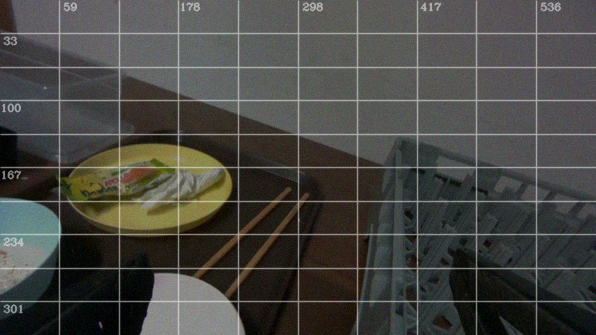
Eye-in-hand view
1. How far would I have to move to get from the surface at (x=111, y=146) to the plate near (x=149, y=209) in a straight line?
6.4 inches.
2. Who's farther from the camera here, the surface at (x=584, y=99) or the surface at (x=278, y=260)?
The surface at (x=584, y=99).
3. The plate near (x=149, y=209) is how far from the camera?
13.7 inches.
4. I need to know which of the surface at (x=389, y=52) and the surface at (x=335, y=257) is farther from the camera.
The surface at (x=389, y=52).
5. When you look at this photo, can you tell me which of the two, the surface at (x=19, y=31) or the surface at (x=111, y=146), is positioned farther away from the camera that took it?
The surface at (x=19, y=31).
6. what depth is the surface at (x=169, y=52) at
26.6 inches.
